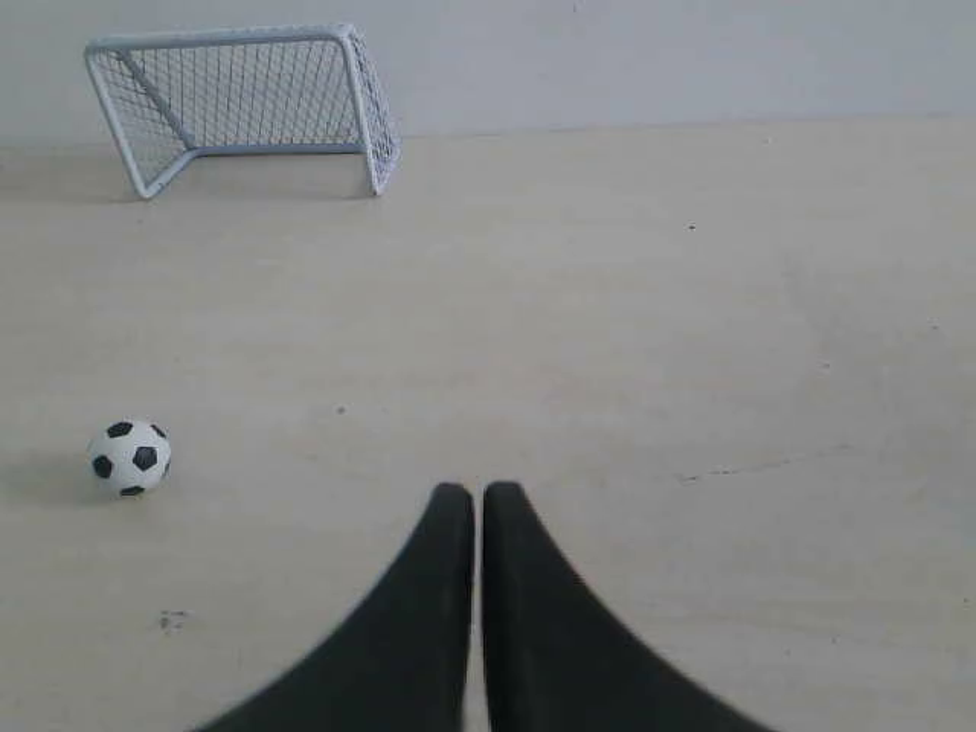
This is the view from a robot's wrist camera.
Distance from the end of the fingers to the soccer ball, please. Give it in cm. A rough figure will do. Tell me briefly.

Estimated at 27 cm.

